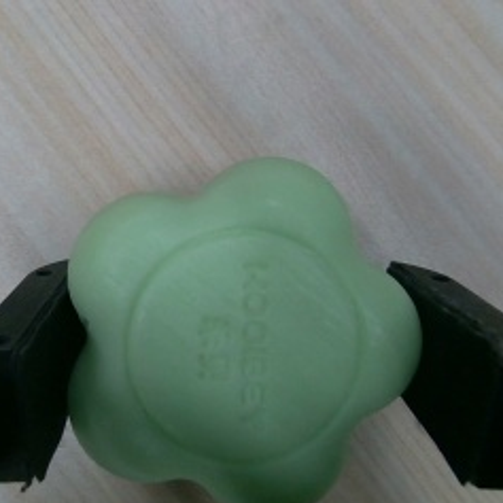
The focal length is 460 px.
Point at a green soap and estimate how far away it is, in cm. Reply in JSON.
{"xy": [253, 347], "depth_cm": 6.8}
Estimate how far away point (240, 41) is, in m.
0.110
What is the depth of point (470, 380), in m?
0.070
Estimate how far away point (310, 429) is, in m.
0.069
